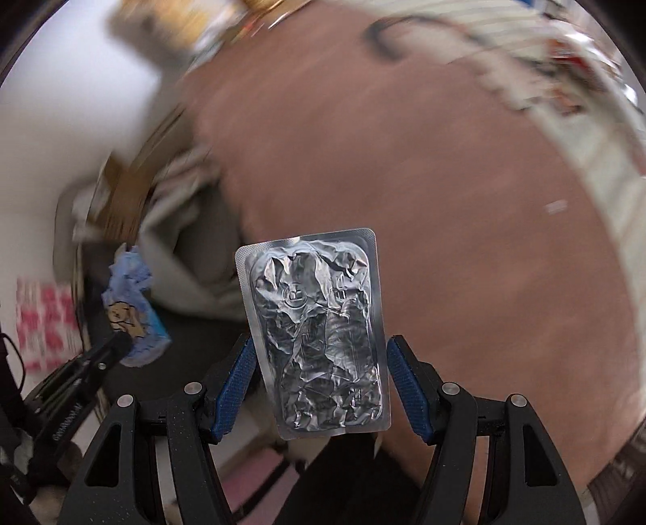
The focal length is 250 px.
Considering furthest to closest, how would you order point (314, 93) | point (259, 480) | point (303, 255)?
1. point (259, 480)
2. point (314, 93)
3. point (303, 255)

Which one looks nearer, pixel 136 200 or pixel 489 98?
pixel 489 98

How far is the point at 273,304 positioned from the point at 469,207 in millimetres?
165

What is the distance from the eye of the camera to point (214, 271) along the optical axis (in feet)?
1.976

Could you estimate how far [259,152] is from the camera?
0.752 ft

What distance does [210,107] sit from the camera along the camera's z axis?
0.266m

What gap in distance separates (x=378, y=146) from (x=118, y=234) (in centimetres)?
63.7

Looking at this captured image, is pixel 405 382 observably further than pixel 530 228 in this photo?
No

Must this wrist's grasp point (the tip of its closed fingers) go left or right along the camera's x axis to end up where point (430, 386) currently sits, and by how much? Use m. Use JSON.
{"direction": "right", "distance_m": 0.037}

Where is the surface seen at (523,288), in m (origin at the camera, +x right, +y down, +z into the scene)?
(0.162, 0.012, 0.147)

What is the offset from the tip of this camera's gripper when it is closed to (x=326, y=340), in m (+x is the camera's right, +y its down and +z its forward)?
(0.002, -0.009, -0.028)

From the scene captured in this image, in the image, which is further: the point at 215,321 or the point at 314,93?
the point at 215,321

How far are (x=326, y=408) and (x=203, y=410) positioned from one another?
57 mm

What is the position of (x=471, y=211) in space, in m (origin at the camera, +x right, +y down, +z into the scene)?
(0.120, -0.049, 0.164)

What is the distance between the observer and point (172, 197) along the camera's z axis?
52.1cm

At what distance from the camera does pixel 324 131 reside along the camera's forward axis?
208mm

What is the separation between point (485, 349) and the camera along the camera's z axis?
0.155 metres

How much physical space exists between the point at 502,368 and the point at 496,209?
5.00 inches

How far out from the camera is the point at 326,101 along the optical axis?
0.209 meters

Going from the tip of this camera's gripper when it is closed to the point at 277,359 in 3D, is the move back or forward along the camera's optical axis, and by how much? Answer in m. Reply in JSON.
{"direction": "back", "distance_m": 0.030}

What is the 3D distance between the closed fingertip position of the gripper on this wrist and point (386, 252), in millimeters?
92

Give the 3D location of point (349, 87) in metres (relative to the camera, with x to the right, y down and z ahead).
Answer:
(0.032, -0.191, 0.203)

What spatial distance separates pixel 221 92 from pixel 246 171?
0.166 m

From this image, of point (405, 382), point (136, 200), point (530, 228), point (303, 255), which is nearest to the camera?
point (405, 382)

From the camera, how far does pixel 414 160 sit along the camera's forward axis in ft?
0.593

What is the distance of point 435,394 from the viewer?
0.222 feet

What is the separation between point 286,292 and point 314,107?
210 millimetres
